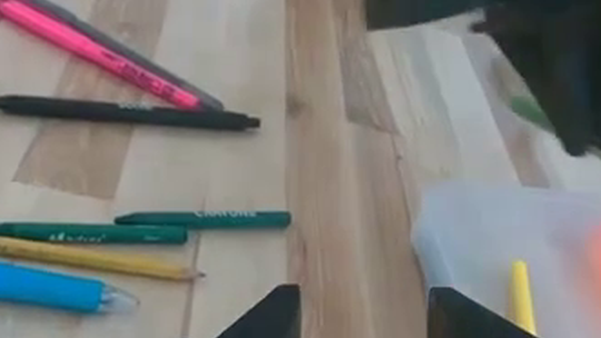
Aiming the tool tip at the pink pen near x=11, y=6 without moving forward requires 7 inches left and 2 inches up.
The lateral offset of the black pen near x=20, y=104 from the gripper fingertips is 6 inches left.
The gap from the gripper tips to the green crayon near x=206, y=218 is around 8 inches.
For the fingertips to be even with the pink pen near x=11, y=6, the arm must advance 11 inches.
From the lens, the black pen near x=20, y=104 is about 12 inches away.
